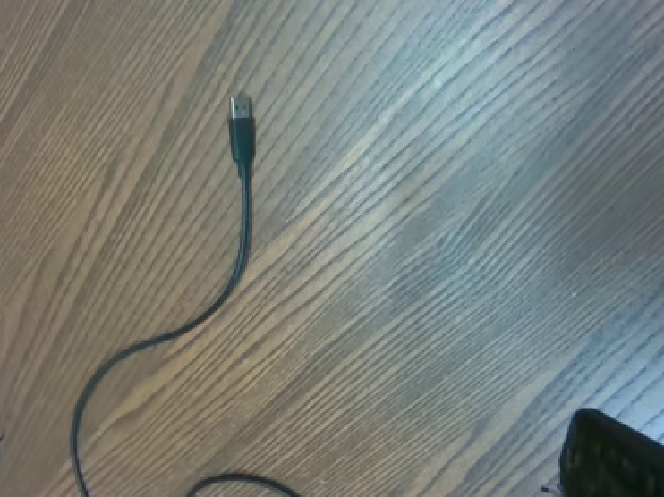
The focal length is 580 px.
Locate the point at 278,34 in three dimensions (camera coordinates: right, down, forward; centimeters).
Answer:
(-3.3, -12.8, 34.2)

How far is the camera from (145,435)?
42.2 centimetres

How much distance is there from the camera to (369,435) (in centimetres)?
37.0

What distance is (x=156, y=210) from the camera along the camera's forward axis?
38.6 cm

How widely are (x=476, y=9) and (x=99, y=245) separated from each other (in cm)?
29.1

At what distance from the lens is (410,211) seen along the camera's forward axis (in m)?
0.34

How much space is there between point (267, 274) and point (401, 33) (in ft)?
0.54

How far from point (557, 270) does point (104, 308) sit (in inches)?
11.88

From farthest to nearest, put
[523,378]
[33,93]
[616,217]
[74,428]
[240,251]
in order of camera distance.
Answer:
[74,428] > [33,93] > [240,251] > [523,378] > [616,217]

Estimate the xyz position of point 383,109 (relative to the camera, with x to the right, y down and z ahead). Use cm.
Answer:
(2.9, -7.9, 33.2)

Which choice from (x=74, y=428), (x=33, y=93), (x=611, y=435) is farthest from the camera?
(x=74, y=428)

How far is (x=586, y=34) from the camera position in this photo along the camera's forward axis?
0.30m

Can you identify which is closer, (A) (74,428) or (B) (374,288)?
(B) (374,288)

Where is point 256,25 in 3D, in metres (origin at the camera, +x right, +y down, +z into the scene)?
(-0.046, -0.135, 0.344)

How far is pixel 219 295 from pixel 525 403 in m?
0.20

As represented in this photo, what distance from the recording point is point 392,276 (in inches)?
13.68

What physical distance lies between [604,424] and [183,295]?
0.33 meters

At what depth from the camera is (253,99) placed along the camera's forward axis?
0.35 metres

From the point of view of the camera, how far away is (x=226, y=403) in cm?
39.6

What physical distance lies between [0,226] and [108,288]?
108mm

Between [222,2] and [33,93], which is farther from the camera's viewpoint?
[33,93]

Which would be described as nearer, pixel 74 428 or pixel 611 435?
pixel 611 435

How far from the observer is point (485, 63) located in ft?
1.02
